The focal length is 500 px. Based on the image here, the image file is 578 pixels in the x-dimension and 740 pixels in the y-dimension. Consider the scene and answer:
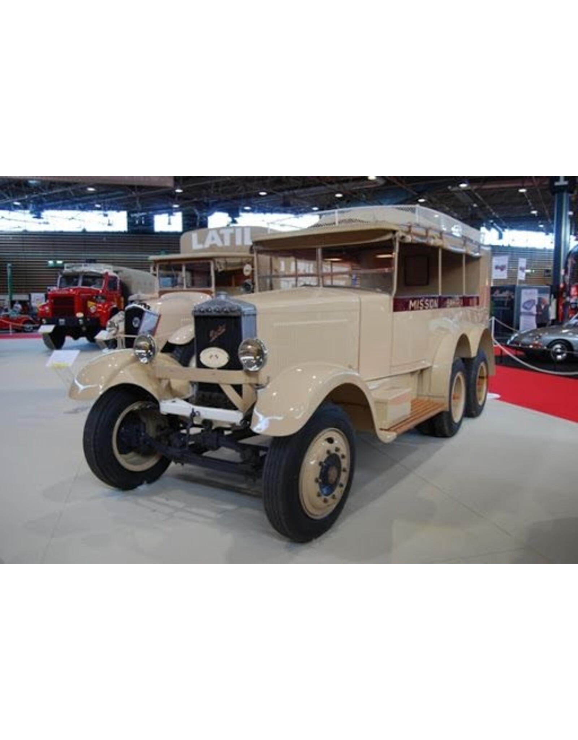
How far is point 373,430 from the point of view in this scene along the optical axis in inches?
139

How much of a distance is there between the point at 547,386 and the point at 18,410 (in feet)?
24.6

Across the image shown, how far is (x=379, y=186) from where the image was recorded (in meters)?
18.9

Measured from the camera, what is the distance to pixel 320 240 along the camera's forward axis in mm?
4070

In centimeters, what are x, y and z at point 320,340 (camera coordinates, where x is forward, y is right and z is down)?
(353, 22, -21)

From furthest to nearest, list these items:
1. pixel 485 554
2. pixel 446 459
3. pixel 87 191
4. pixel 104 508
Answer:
pixel 87 191 → pixel 446 459 → pixel 104 508 → pixel 485 554

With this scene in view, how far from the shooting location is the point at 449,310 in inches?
207

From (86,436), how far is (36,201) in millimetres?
24669

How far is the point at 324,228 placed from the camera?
3.95 meters

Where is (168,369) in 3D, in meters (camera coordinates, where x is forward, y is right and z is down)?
(3.47, -0.83, 0.00)

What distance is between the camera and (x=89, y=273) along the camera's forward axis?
13.8 metres

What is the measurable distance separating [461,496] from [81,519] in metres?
2.58

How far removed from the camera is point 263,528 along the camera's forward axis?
3125 mm

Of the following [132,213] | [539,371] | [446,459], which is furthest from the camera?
[132,213]

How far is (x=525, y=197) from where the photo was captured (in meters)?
22.5

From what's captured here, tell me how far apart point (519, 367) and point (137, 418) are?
26.5 feet

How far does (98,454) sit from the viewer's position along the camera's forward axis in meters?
3.51

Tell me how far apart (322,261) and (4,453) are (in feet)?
11.1

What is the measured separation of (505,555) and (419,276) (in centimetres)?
308

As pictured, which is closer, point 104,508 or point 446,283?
point 104,508

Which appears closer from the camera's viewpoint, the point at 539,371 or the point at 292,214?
the point at 539,371

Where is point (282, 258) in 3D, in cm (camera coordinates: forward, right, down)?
(446, -6, -98)

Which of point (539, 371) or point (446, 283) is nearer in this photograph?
point (446, 283)
